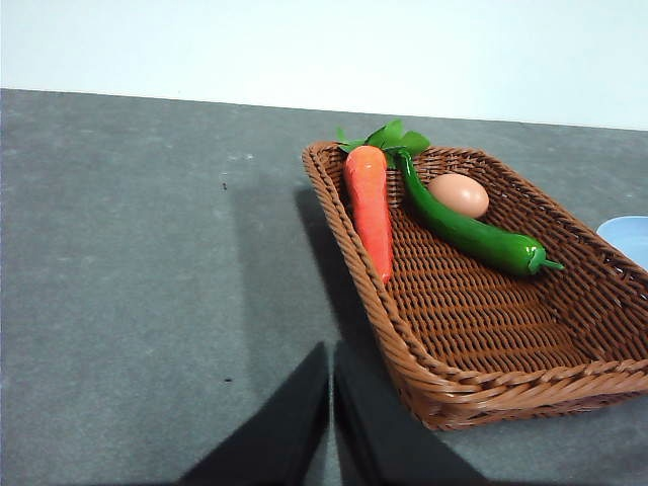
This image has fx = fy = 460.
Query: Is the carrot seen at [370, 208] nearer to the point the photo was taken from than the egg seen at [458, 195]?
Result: yes
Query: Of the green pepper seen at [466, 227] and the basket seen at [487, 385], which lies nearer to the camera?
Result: the basket
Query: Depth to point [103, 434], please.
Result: about 225 millimeters
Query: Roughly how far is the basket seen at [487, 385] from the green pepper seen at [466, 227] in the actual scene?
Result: about 204 millimeters
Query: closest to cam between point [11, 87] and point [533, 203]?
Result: point [533, 203]
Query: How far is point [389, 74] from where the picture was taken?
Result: about 724 millimeters
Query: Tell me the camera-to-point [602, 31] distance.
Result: about 755 millimeters
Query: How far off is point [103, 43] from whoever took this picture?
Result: about 616 millimeters
